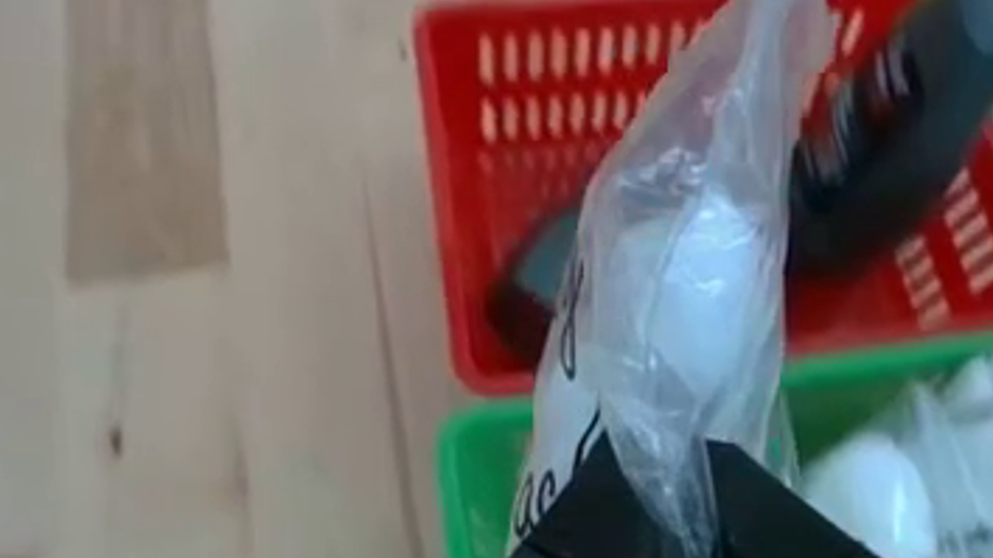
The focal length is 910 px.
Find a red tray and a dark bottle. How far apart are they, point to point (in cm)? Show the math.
Red tray: pixel (542, 68), depth ≈ 26.7 cm
Dark bottle: pixel (879, 164), depth ≈ 22.4 cm
Gap in the image plane ≈ 9.1 cm
Depth gap = 26.7 − 22.4 = 4.3 cm
Straight-line distance = √(gap in the image plane² + depth gap²) = √(9.1² + 4.3²) = 10.1 cm
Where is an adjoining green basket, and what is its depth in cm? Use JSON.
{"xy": [842, 388], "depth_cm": 21.5}
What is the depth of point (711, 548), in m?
0.082
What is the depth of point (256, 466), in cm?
24.8
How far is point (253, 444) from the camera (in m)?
0.251
